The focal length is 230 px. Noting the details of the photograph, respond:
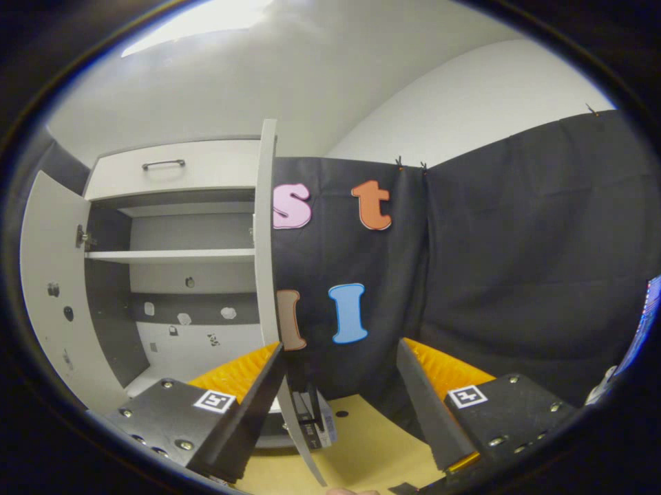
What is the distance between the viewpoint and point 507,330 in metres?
0.482

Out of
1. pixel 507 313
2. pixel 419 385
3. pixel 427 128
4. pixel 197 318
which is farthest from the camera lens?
pixel 427 128

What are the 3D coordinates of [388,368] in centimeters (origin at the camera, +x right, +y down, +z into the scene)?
(24.1, 57.8, 77.7)

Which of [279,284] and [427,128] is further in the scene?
[427,128]

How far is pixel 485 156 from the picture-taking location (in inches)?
30.73

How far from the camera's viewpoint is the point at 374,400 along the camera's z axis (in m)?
0.752

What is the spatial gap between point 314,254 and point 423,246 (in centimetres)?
45.6

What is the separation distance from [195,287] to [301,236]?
18.53 inches

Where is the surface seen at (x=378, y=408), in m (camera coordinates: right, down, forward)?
(0.212, 0.845, 0.741)

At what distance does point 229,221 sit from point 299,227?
0.296 metres

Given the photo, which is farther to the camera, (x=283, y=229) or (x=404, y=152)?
(x=404, y=152)

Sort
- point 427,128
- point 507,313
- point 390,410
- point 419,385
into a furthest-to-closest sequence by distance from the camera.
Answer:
point 427,128 > point 390,410 > point 507,313 > point 419,385

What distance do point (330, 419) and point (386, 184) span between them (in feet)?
3.692

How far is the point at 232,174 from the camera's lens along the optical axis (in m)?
0.457

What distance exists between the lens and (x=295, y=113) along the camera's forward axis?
84.54 inches

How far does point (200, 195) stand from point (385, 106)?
2365 millimetres

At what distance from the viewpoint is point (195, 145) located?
44.2 cm

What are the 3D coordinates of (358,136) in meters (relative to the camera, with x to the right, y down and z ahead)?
(0.328, -1.551, 2.376)

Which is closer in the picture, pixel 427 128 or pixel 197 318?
pixel 197 318

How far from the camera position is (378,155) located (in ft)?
6.295

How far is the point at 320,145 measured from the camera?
2981mm

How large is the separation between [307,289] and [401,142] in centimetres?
160.5

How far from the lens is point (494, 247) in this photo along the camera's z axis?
63.2 centimetres
